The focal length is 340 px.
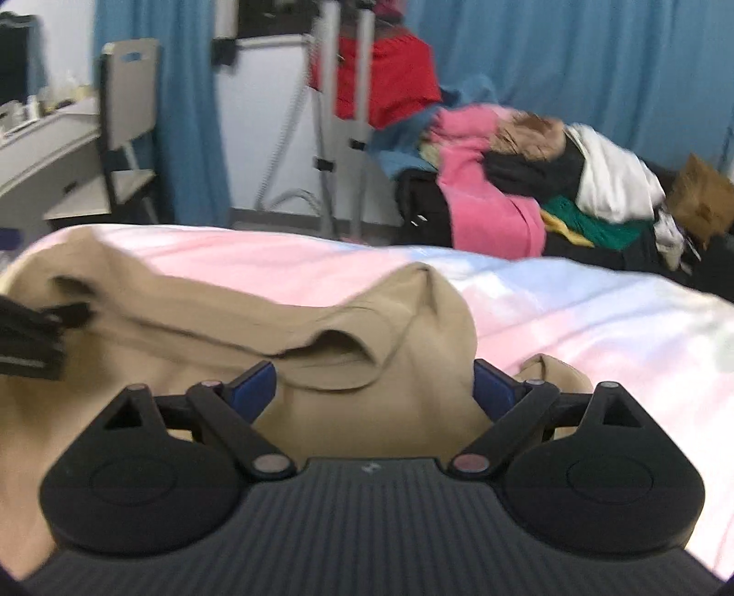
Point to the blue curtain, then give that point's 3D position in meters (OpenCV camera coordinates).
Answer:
[574,60], at (0.720, -0.806, 0.855)

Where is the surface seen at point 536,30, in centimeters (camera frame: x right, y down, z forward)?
(56.1, -87.6, 81.6)

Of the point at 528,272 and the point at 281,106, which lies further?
the point at 281,106

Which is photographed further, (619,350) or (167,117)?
(167,117)

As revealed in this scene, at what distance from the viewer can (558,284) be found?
0.26 meters

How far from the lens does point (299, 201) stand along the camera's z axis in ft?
4.70

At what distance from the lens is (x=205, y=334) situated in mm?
150

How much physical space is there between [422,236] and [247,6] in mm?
1274

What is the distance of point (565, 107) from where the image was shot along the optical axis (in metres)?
0.98

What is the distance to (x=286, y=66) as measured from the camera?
1083 mm

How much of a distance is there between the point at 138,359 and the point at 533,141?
0.92 m

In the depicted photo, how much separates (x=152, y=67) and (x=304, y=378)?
1252 mm

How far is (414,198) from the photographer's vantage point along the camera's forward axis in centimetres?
85.9

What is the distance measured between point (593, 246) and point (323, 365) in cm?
80.3

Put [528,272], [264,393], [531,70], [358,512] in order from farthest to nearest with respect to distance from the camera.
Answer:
1. [531,70]
2. [528,272]
3. [264,393]
4. [358,512]

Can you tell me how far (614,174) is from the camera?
657 millimetres

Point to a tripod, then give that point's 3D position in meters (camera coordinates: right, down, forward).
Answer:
[329,99], at (-0.094, -0.397, 0.646)

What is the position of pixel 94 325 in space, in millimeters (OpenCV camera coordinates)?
(-162, 23, 148)

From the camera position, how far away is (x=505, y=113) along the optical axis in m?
0.93
